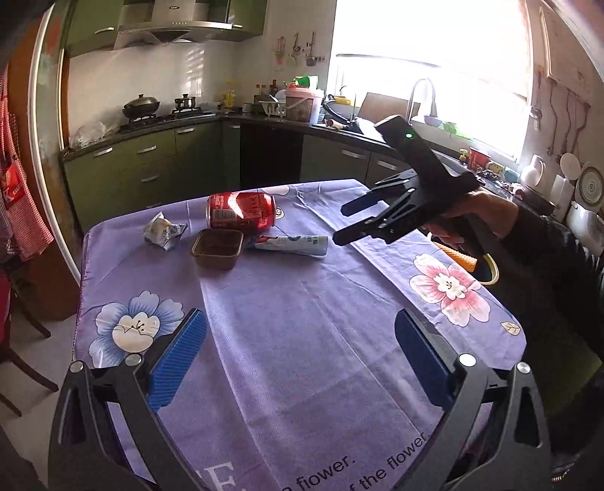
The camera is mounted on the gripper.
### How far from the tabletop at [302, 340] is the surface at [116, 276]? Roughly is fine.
It's about 28 centimeters.

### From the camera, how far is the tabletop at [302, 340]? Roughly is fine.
23 centimeters or so.

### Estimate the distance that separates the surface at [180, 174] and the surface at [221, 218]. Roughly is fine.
Around 153 centimeters, point to point.

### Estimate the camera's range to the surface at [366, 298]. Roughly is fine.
29 centimeters.

